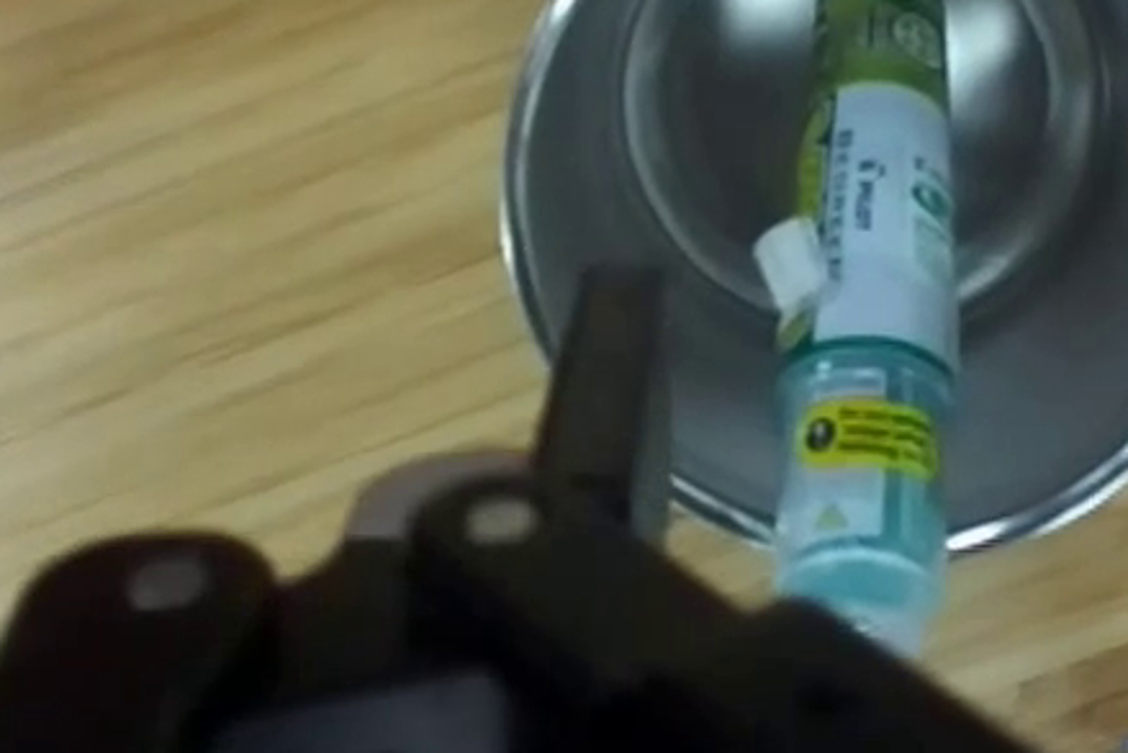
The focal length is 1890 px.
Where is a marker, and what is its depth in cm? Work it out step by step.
Pixel: (885, 209)
Endpoints: (756, 253), (954, 246)
Span in the image = √((954 − 756)² + (253 − 246)²) = 198 px
Actual span ≈ 2.4 cm
Distance from the camera = focal length × actual span / span in the image = 1890 × 2.4 / 198 = 22.9 cm
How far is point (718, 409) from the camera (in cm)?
24.3
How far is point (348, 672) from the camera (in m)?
0.110
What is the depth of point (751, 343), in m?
0.276
